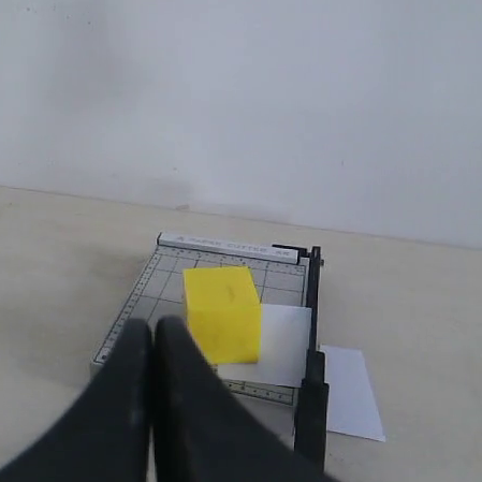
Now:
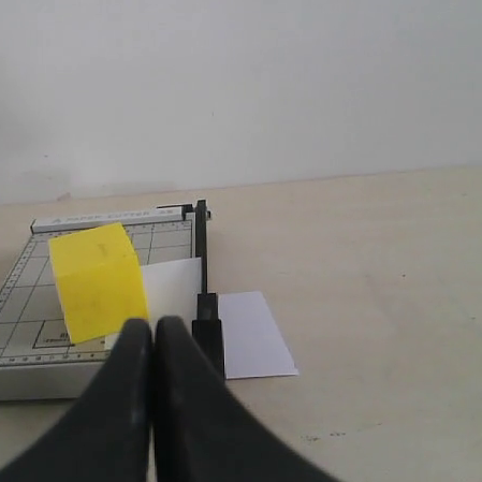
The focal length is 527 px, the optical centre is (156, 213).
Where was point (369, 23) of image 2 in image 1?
out of view
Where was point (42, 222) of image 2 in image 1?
[167, 237]
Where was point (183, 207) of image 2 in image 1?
[298, 251]
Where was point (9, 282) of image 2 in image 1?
[136, 290]
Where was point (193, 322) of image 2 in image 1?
[303, 381]
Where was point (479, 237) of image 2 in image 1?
out of view
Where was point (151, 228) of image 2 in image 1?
[266, 265]
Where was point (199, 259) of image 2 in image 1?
[309, 310]
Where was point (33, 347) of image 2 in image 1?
hidden
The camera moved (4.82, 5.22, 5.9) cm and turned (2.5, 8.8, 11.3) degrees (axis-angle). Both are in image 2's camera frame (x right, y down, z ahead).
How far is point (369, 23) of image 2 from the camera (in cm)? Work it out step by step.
Same point in image 1: out of view, so can't triangulate
Depth: about 58.6 cm
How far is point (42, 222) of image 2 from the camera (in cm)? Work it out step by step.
Same point in image 1: (167, 237)
Lens distortion: small
With the camera's turn undone = (167, 237) rotated by (-2.5, -8.8, -11.3) degrees = (93, 266)
Shift in x = 93 - 42 = 51 px
Pixels from centre = 93 - 156 = -63 px
Depth = (focal length * move right - pixels from centre * move ahead) / shift = (527 * 4.82 - (-63) * 5.9) / 51 = (2540.14 - (-371.7)) / 51 = 2911.84 / 51 = 57.1 cm
